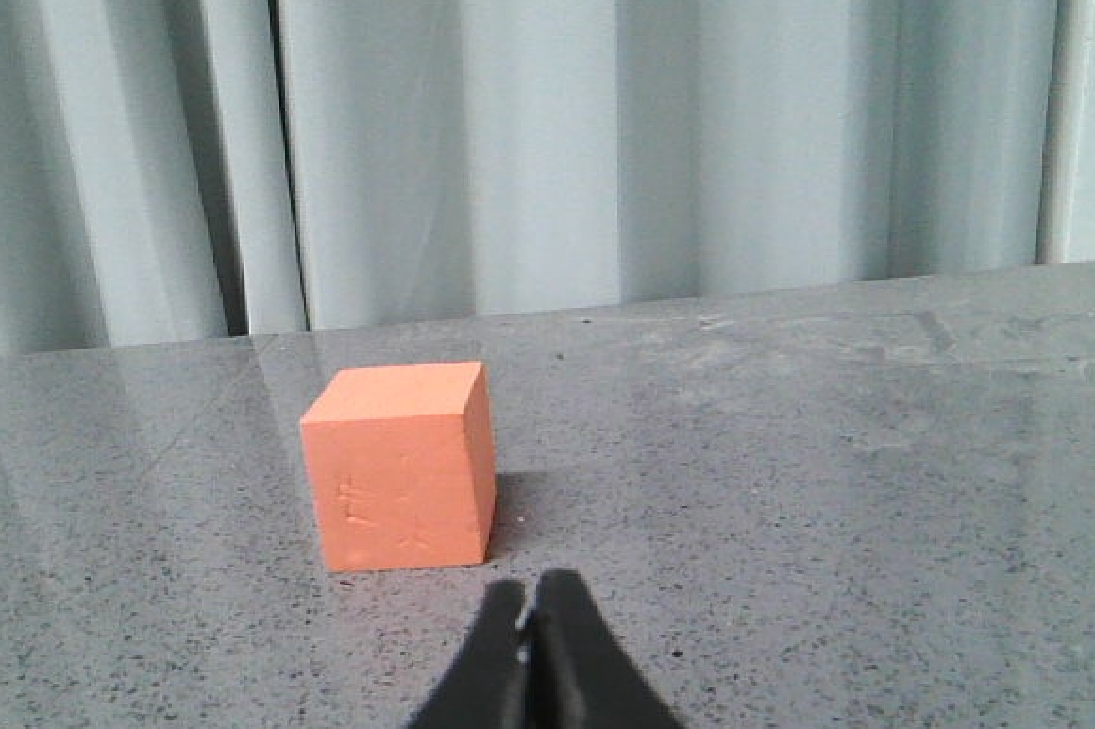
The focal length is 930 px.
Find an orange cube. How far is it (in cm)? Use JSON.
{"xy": [395, 437], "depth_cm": 32.9}
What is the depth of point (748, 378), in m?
0.507
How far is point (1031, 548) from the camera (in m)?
0.323
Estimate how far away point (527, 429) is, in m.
0.468
